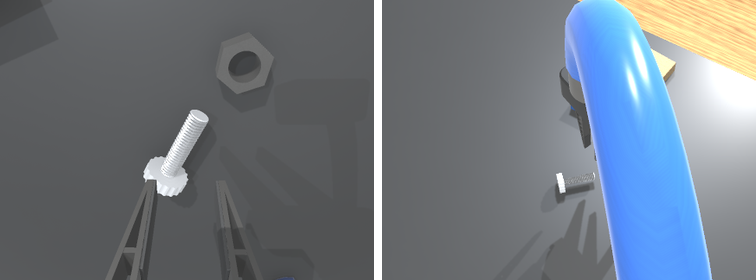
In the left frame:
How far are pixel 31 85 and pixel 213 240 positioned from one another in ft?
0.60

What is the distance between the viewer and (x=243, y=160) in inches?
7.10

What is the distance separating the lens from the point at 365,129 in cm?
16.4

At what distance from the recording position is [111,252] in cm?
24.5

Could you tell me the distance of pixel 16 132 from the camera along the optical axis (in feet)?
0.57

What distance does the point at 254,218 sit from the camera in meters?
0.21

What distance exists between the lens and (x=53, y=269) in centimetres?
26.4

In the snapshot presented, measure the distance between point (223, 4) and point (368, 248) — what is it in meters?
0.23

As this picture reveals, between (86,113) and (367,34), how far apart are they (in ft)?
0.54

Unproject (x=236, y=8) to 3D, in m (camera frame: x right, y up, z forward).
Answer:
(0.025, 0.066, 0.130)

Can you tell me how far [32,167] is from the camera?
7.54 inches

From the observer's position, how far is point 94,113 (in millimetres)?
165

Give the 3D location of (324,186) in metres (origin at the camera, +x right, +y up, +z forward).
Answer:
(0.101, -0.034, 0.191)

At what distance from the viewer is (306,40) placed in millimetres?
137

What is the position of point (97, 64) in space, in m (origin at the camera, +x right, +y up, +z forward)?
(-0.051, 0.043, 0.148)

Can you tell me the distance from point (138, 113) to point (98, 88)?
28 mm
